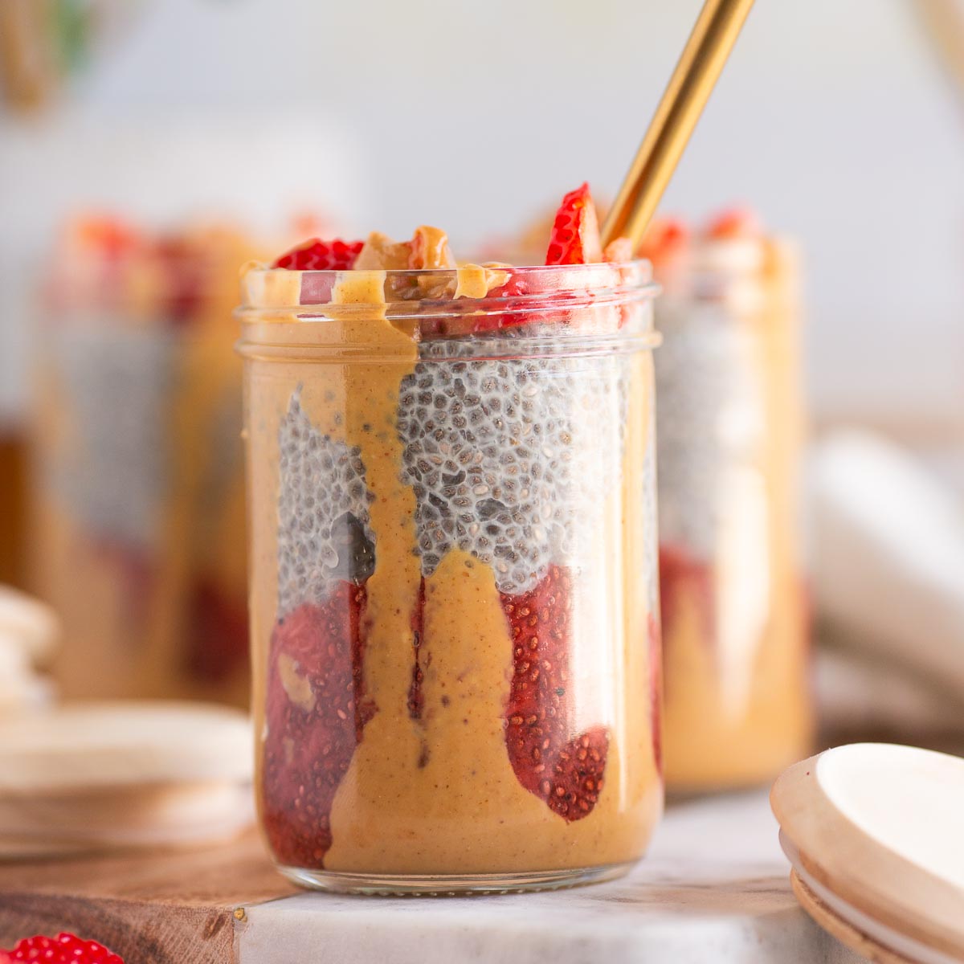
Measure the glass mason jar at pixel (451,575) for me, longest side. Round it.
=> 11 cm
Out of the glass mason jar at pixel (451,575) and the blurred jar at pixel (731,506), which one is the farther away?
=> The blurred jar
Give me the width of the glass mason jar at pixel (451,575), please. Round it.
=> 7 cm
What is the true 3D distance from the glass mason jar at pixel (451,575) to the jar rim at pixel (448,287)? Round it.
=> 5 cm
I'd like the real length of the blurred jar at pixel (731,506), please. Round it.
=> 14 cm
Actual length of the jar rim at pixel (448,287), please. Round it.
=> 8 cm
